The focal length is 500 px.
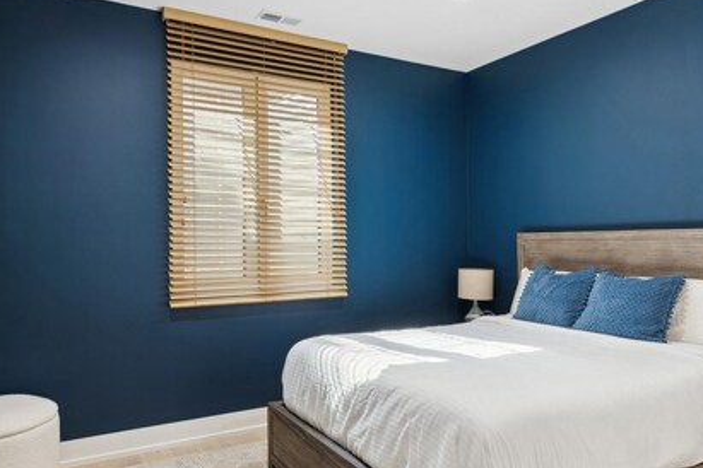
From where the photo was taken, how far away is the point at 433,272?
4509 millimetres

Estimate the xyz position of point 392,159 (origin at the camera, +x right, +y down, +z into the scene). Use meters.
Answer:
(0.33, -0.63, 4.27)

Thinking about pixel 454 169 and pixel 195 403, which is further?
pixel 454 169

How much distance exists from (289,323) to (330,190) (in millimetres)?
1076

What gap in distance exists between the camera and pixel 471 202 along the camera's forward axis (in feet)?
15.4

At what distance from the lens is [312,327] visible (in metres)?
3.81

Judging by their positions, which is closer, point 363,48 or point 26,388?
point 26,388

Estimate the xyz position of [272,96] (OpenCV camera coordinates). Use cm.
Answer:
(-59, -101, 362)

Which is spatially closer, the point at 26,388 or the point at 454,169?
the point at 26,388

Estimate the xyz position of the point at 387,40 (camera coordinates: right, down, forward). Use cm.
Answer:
(26, -151, 392)

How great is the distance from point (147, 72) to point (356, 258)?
6.80 ft

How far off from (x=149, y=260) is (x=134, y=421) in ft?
3.38

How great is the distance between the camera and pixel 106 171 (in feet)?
9.85

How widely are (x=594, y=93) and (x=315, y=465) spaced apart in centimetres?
311

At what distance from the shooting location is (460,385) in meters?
1.91

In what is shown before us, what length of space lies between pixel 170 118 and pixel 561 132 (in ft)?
9.40

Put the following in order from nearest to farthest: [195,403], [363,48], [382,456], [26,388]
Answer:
[382,456], [26,388], [195,403], [363,48]

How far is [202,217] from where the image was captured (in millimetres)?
3309

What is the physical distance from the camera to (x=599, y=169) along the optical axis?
3.67 m

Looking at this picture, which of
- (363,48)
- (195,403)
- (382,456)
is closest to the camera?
(382,456)

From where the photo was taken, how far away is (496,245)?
4.45 m

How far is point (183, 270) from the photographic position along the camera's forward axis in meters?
3.24

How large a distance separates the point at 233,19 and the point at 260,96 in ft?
1.79
